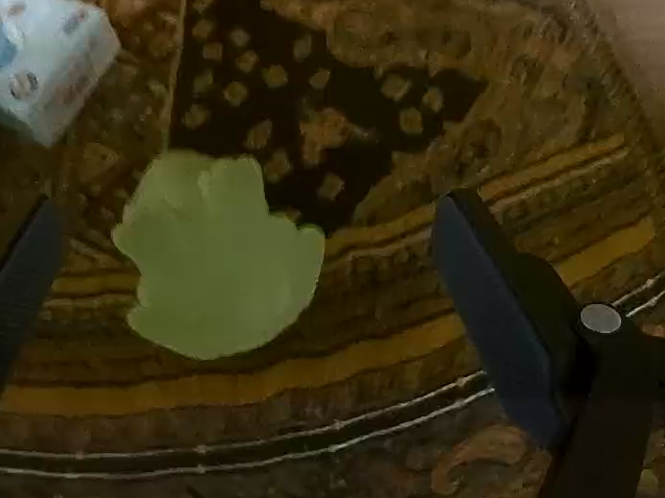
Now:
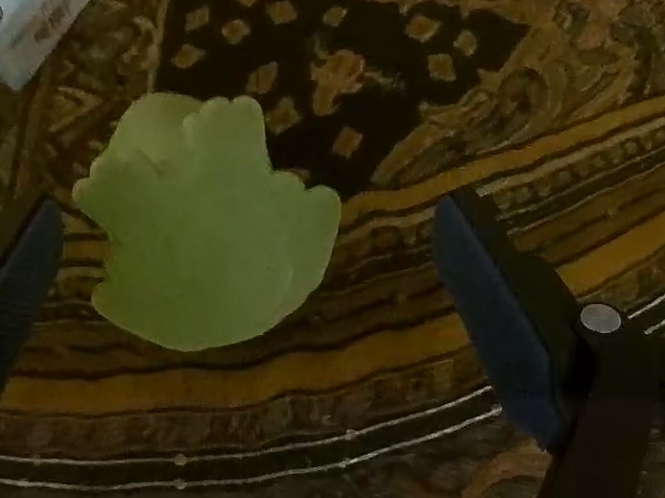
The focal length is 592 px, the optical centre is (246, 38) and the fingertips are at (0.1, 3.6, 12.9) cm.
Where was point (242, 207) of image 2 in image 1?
[247, 243]
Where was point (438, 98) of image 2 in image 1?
[408, 147]
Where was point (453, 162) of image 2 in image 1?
[421, 201]
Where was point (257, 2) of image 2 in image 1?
[254, 67]
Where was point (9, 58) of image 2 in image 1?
[43, 121]
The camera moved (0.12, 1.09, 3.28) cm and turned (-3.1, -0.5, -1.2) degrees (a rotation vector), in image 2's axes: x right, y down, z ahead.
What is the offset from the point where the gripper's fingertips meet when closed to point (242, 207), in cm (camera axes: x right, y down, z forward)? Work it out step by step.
Same point in image 1: (247, 243)
Lens distortion: small
Without the rotation = (247, 243) rotated by (3.1, 0.5, 1.2) degrees = (248, 208)
Parallax in x = 248 - 242 = 6 px, too small to triangulate
Depth by eye: about 11.7 cm
Right of the camera = (x - centre x) * depth / focal length = (242 - 246) * 11.7 / 592 = -0.1 cm
Down from the camera = (y - centre y) * depth / focal length = (207 - 38) * 11.7 / 592 = 3.3 cm
Offset = (right, down, depth) - fingertips = (-0.1, 3.3, 11.7) - (0.1, 3.6, 12.9) = (-0.2, -0.3, -1.2) cm
Between the fingers? yes
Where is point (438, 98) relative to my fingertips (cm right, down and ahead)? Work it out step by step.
Same point in image 1: (408, 147)
Lens distortion: small
Without the rotation = (408, 147) rotated by (3.1, 0.5, 1.2) degrees = (410, 118)
Parallax in x = 410 - 438 = -28 px
Pixels from centre = 410 - 246 = 164 px
Depth = (focal length * move right - pixels from centre * move ahead) / parallax = (592 * 0.12 - 164 * 3.28) / (-28) = (71.04 - 537.92) / (-28) = -466.88 / (-28) = 16.7 cm
Right of the camera: about 5.6 cm
Down from the camera: about 1.8 cm
Offset = (right, down, depth) - fingertips = (5.6, 1.8, 16.7) - (0.1, 3.6, 12.9) = (5.5, -1.8, 3.8) cm
Between the fingers? no
